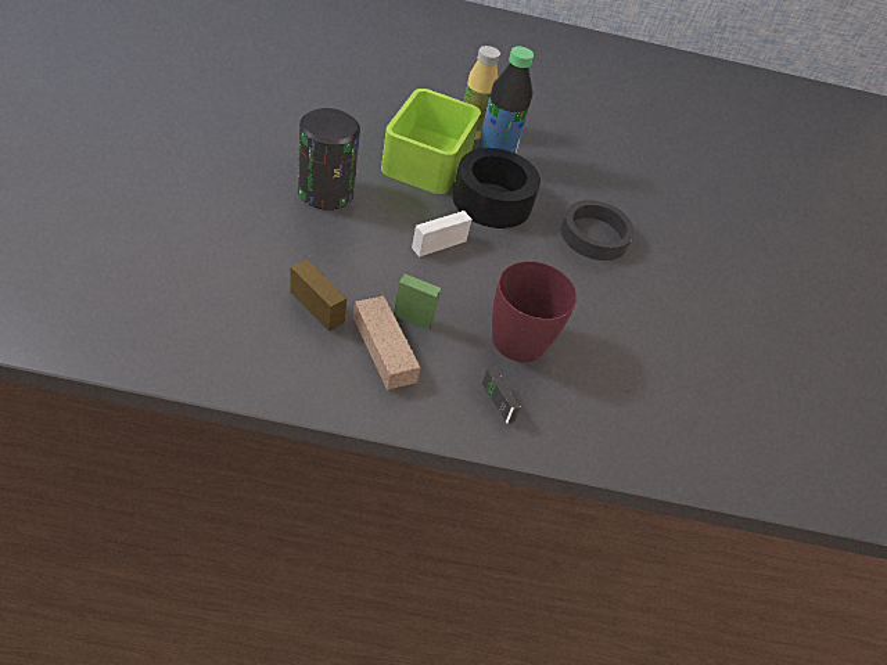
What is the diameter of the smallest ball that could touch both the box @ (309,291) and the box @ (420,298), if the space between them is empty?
6 cm
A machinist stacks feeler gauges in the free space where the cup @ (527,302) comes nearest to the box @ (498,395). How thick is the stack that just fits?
4 cm
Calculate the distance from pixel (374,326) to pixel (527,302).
19 cm
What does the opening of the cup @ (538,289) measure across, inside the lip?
9 cm
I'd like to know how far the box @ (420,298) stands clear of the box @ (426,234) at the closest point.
9 cm
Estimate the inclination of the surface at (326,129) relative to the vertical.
90°
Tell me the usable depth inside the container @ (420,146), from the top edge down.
6 cm
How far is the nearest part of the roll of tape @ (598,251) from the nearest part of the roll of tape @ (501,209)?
5 cm
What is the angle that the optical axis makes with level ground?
48°
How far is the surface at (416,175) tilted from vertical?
0°
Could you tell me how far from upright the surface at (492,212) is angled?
0°
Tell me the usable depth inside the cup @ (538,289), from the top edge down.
8 cm
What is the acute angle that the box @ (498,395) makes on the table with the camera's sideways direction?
63°
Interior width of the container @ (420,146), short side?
9 cm
